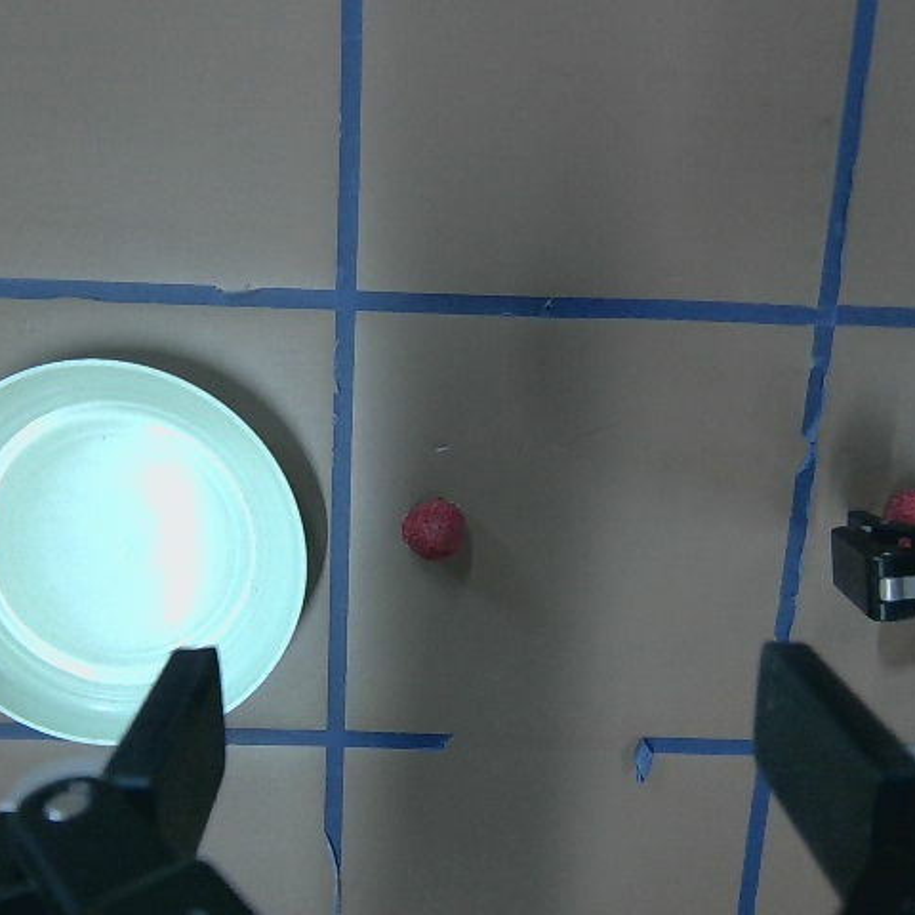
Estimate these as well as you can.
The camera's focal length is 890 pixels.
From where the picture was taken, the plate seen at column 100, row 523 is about 45.2 centimetres away.
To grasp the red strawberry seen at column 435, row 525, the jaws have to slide left.
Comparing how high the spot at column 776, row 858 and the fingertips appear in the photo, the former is lower.
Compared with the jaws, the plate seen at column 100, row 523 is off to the left.
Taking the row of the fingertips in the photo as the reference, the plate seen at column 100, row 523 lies above it.
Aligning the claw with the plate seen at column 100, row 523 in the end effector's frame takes 18.2 centimetres left and 5.6 centimetres down.
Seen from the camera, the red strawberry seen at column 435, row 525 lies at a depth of 43.6 centimetres.
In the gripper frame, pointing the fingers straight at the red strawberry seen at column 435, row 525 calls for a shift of 1.2 centimetres left and 5.3 centimetres down.
